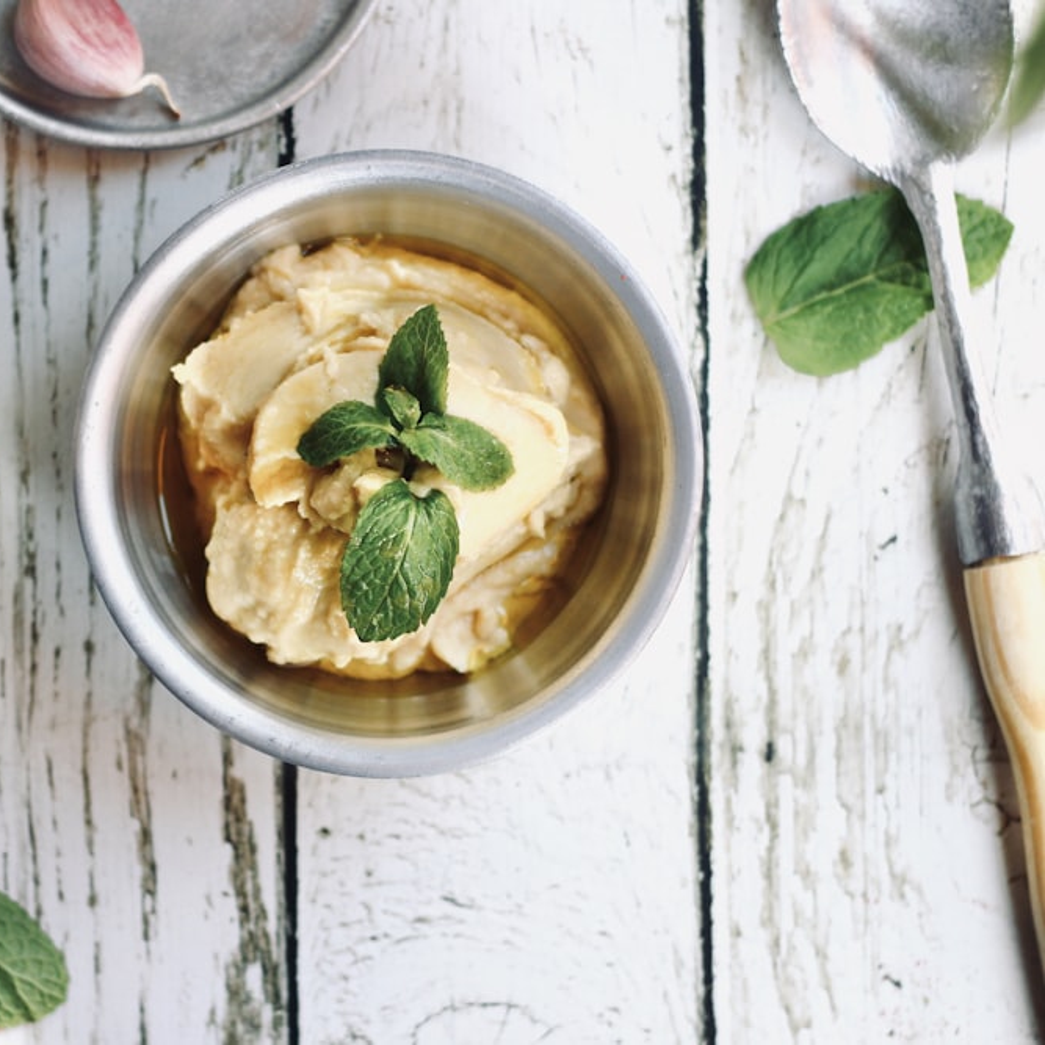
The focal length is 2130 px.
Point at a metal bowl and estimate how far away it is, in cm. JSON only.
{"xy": [165, 533], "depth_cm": 39.8}
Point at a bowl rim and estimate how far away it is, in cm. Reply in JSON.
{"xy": [234, 699], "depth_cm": 36.9}
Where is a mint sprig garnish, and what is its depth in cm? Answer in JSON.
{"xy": [400, 516], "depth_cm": 35.1}
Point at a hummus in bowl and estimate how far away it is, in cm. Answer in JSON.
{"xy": [539, 414], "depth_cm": 36.1}
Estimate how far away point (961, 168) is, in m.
0.415
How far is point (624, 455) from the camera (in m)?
0.381
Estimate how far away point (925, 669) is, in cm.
41.7
